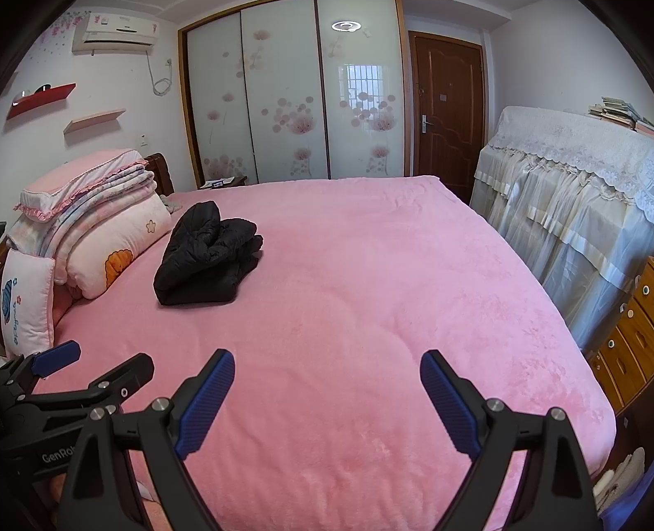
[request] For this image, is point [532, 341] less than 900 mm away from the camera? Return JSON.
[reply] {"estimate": true}
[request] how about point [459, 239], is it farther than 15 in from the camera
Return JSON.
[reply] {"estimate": true}
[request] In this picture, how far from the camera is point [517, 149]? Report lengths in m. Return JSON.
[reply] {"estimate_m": 1.196}
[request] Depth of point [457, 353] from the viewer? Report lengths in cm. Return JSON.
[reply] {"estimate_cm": 41.2}
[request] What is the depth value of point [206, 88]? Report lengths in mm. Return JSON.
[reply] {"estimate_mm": 1853}
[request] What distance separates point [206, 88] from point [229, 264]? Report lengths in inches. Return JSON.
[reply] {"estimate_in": 93.4}
